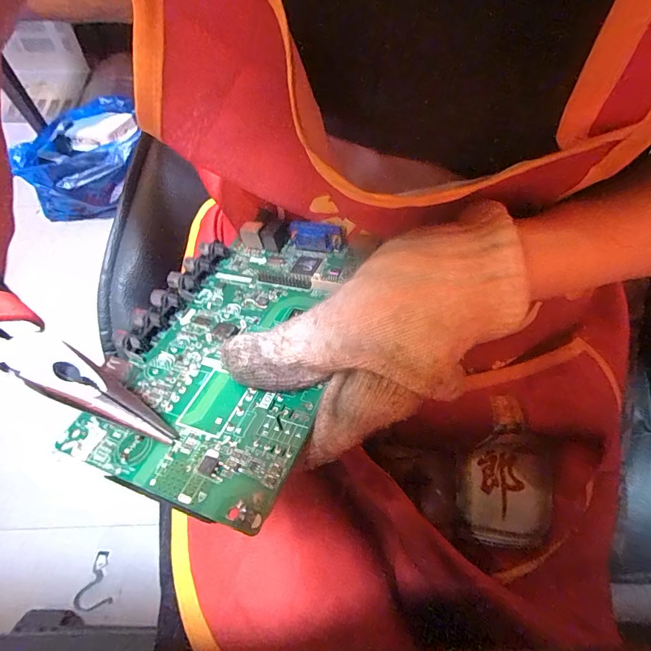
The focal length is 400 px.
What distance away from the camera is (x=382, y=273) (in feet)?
0.492

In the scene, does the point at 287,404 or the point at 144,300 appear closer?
the point at 287,404

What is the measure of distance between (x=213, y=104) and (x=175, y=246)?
24.6 centimetres

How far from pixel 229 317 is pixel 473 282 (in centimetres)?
11.2

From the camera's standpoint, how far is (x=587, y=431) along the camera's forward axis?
0.854 ft

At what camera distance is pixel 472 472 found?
27.6 cm

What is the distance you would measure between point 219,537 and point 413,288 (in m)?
0.199

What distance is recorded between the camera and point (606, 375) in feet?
0.901

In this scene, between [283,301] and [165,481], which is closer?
[165,481]

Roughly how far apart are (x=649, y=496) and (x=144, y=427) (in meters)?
0.480

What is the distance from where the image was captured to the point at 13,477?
2.571 ft

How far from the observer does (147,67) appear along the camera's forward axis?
0.479ft

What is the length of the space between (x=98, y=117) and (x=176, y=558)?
1063 mm

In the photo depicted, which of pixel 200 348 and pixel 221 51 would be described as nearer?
pixel 221 51

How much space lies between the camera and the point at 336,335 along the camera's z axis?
0.151 metres

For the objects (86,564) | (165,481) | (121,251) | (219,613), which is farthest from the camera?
(86,564)

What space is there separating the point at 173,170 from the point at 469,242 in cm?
32.4

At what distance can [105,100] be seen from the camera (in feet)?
3.188

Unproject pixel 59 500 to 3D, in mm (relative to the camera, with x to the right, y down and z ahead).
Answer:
(-513, 336, 772)

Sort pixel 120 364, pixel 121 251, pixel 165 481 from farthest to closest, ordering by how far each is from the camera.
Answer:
pixel 121 251 → pixel 120 364 → pixel 165 481

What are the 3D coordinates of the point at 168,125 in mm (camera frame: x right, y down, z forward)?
(-66, -84, 169)

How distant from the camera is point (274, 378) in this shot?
5.98 inches

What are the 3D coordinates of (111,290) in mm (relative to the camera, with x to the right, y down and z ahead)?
(-192, -31, 360)
